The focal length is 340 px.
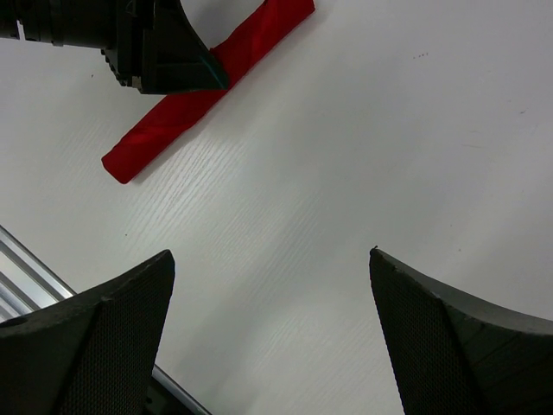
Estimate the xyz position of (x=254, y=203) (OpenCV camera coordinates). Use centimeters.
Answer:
(-2.1, -0.5, 34.9)

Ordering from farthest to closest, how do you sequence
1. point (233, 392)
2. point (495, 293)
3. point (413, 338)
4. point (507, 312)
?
point (233, 392) → point (495, 293) → point (413, 338) → point (507, 312)

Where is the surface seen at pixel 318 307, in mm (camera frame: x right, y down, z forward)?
(44, 101, 344)

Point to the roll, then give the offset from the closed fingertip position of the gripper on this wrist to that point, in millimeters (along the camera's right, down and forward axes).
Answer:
(173, 122), offset (-103, -110, 200)

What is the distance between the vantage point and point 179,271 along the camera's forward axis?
1.195ft

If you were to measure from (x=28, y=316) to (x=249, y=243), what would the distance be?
272 mm

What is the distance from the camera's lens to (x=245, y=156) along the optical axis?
13.69 inches

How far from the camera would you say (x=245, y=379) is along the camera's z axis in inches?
14.12

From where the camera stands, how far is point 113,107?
0.367 metres

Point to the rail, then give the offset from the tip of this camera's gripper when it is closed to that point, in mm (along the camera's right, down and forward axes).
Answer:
(16, 268), offset (-302, 50, 244)

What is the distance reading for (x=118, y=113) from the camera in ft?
1.201

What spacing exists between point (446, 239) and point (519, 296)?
0.085 meters

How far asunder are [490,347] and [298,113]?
0.299 meters

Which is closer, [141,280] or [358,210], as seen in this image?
[141,280]

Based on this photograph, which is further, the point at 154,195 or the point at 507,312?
the point at 154,195

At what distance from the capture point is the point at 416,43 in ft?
1.047

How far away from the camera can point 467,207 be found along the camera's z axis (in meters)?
0.319

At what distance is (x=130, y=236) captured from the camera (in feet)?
1.215

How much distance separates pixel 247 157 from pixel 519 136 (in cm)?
25.8
